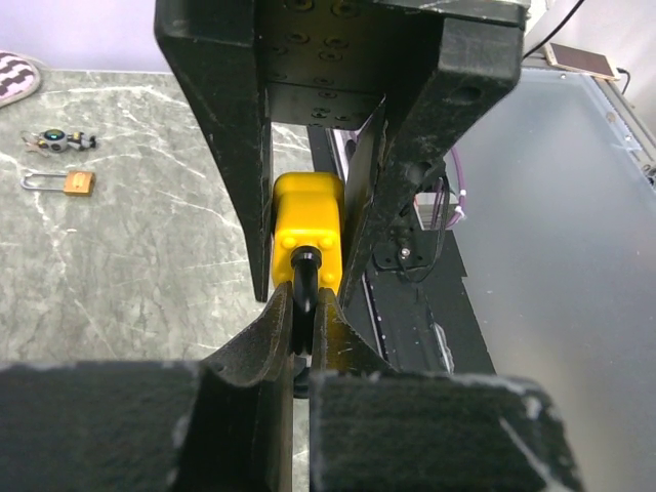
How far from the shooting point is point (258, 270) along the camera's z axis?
15.7 centimetres

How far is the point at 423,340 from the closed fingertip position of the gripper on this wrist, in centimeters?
31.3

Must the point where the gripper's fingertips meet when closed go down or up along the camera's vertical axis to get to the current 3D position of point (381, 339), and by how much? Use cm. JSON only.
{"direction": "down", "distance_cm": 7.9}

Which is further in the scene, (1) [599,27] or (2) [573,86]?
(1) [599,27]

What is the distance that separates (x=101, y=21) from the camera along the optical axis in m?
0.538

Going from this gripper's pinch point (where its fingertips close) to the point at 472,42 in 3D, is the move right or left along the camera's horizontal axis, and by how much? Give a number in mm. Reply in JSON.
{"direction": "right", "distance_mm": 37}

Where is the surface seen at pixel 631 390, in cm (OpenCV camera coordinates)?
(34.1, 15.8, 44.4)

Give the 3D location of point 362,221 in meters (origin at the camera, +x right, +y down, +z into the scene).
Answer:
(0.013, -0.009, 0.142)

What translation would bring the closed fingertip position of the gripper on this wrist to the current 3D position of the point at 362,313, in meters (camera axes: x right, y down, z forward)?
(0.045, 0.053, 0.292)

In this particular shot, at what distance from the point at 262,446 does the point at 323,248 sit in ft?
0.281

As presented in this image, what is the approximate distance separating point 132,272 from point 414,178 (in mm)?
373

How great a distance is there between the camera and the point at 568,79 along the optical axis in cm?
74.1

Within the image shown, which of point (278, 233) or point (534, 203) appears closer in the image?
point (278, 233)

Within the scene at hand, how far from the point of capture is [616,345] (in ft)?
1.540

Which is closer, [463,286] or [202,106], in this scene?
[202,106]

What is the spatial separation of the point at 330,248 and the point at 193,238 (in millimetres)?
343

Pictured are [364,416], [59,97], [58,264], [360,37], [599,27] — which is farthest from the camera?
[599,27]

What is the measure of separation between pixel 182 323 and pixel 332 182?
302 mm

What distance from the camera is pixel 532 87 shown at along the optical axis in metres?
0.706

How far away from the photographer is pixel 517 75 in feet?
0.289

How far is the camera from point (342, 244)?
0.166 metres

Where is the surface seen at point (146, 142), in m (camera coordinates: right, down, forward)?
(-0.228, -0.133, 0.503)

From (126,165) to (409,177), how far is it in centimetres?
45.0

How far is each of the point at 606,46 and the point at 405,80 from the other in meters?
0.994

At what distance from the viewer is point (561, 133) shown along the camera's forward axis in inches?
25.79

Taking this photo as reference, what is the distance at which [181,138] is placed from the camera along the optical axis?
51.6 centimetres

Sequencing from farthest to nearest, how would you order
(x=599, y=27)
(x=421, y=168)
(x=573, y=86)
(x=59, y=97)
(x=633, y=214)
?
(x=599, y=27) → (x=573, y=86) → (x=633, y=214) → (x=59, y=97) → (x=421, y=168)
